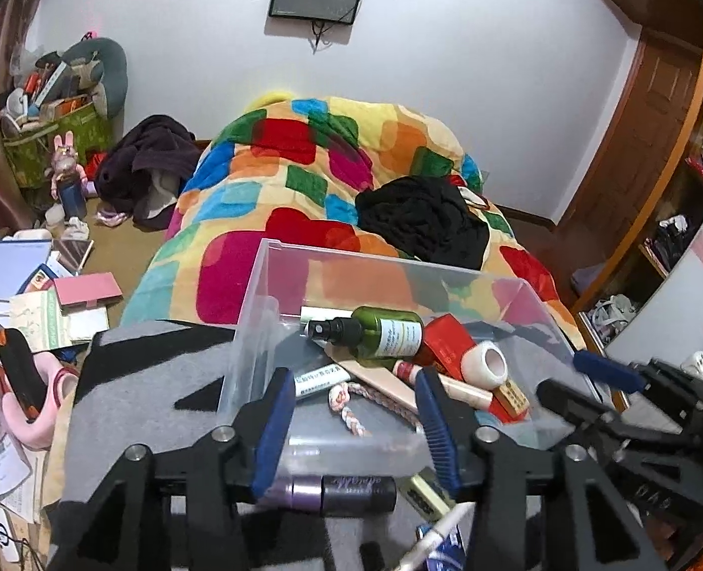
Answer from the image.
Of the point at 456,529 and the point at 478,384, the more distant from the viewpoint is the point at 478,384.
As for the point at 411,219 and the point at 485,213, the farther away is the point at 485,213.
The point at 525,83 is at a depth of 1343 mm.
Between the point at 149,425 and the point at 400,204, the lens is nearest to the point at 149,425.
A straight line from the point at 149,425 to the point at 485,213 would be 842 mm long.
